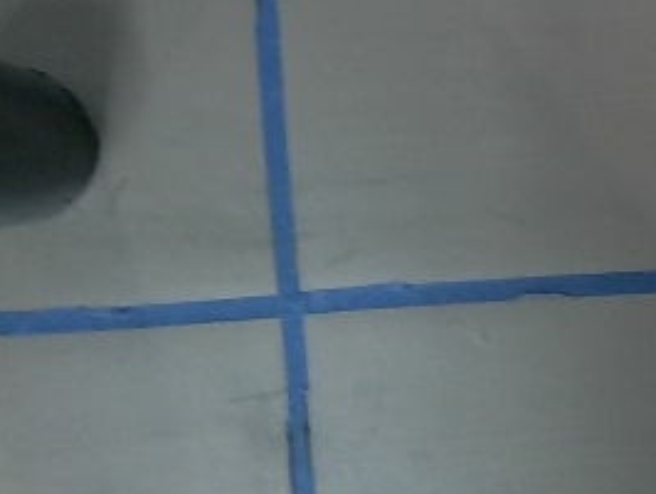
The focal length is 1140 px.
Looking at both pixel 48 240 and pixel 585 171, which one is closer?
pixel 585 171

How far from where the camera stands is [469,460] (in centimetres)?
49.4

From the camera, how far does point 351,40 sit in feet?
1.598

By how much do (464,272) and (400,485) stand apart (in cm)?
9.7

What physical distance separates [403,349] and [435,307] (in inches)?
0.90

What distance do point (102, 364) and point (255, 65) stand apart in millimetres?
145

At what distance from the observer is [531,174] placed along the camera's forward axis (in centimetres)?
48.1

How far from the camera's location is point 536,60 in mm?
478

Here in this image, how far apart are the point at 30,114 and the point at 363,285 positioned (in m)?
0.151

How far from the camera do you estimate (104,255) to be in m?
0.507

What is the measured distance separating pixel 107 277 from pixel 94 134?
61 mm

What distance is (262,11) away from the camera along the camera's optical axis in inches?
19.32

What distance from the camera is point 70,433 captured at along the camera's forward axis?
514 mm

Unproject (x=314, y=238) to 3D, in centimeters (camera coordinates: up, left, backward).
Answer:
(0.4, 0.5, -49.5)

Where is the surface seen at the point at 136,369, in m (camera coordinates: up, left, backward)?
(-0.053, 0.082, -0.509)

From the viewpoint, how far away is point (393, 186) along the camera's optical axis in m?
0.489

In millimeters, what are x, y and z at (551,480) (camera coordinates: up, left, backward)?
(-102, -97, -490)

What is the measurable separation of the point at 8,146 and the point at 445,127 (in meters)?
0.177

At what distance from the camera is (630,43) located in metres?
0.472
